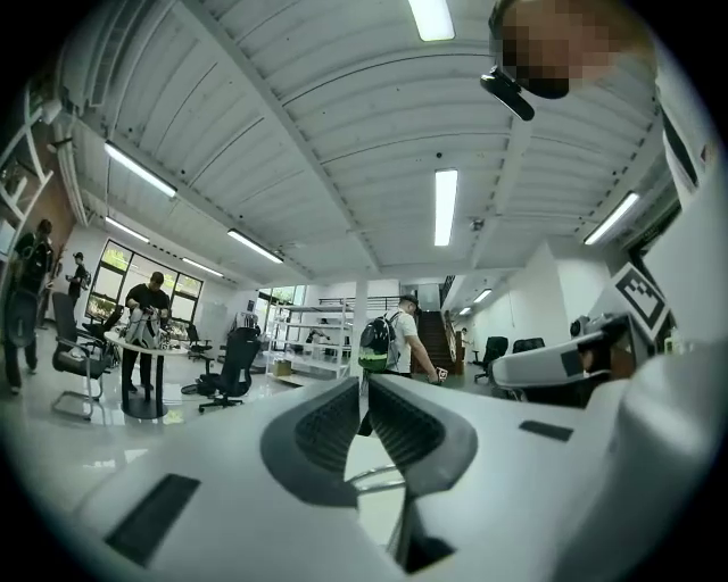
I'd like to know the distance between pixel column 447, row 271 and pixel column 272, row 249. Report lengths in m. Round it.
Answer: Approx. 3.81 m.
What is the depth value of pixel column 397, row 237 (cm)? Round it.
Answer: Approx. 292 cm.
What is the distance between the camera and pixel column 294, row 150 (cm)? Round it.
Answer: Approx. 130 cm.
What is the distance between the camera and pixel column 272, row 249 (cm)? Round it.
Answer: Approx. 338 cm.
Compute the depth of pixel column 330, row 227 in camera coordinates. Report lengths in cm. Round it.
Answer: Approx. 274 cm.
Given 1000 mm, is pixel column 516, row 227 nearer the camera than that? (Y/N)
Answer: N.
